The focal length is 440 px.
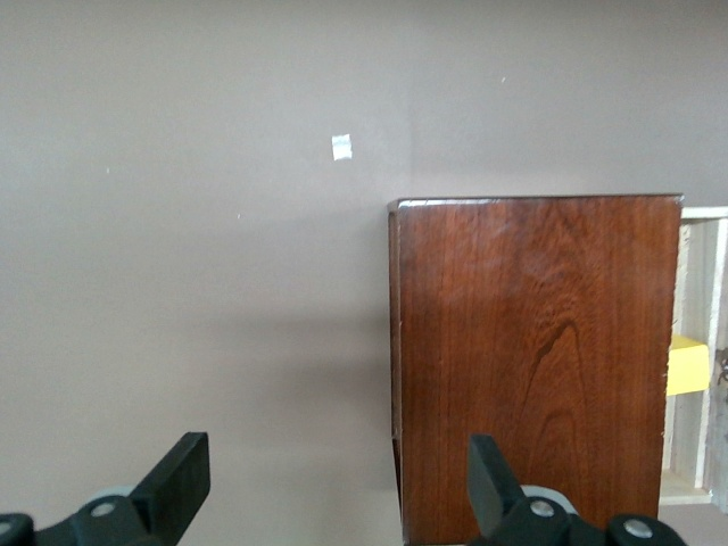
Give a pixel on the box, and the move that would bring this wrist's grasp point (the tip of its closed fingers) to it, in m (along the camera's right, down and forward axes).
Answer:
[529, 364], offset (0.162, 0.019, 0.247)

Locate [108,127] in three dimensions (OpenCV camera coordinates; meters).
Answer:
(-0.342, -0.198, 0.577)

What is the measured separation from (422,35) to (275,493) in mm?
673

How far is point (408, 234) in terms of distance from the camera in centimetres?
39.2

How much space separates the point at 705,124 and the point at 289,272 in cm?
59.3

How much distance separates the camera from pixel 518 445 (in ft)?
1.388

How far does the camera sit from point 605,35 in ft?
1.859

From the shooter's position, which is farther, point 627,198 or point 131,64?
point 131,64

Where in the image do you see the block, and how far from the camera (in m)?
(686, 366), 0.458 m

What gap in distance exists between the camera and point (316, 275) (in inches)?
23.96

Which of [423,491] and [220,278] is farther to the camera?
[220,278]

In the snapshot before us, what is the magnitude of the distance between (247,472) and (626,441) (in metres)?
0.502

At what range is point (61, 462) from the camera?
2.113 ft

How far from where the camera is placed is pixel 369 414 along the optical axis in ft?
2.094

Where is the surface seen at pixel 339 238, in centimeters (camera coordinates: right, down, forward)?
(-3.8, -5.4, 60.2)

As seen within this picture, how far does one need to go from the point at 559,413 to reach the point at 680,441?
204mm

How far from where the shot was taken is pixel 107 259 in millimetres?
602

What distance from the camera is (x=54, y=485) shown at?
25.56 inches

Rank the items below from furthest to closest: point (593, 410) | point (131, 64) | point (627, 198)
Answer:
point (131, 64) > point (593, 410) > point (627, 198)
